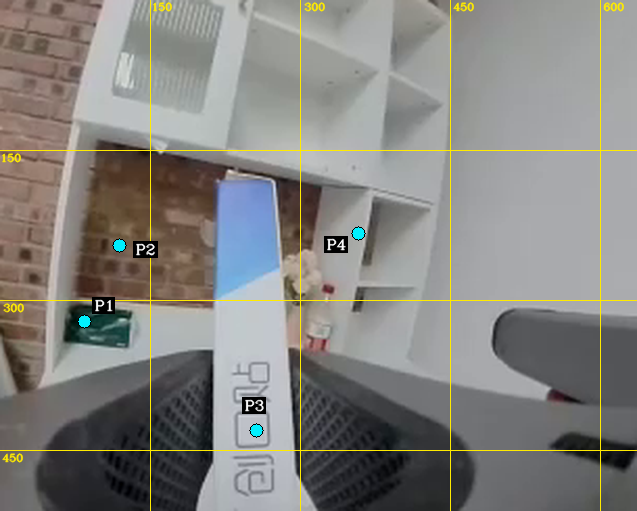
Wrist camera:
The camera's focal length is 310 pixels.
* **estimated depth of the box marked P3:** 3.7 inches
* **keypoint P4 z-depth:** 35.3 inches
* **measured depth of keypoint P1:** 26.0 inches
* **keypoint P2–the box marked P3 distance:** 36.0 inches
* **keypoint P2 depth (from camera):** 32.0 inches
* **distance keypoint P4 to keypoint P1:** 30.1 inches
